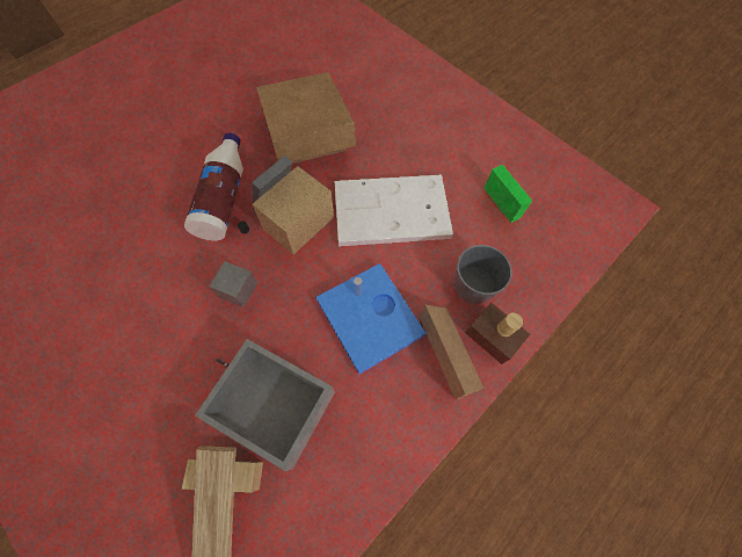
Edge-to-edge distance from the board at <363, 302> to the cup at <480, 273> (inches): 3.3
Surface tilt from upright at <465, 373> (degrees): 38
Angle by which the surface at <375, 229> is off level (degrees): 0
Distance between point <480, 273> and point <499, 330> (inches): 4.6
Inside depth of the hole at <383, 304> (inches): 0.4
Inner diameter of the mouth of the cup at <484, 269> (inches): 3.1
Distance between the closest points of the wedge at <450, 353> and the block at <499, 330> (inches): 0.4
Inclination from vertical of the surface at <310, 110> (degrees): 79
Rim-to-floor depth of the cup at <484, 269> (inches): 2.3
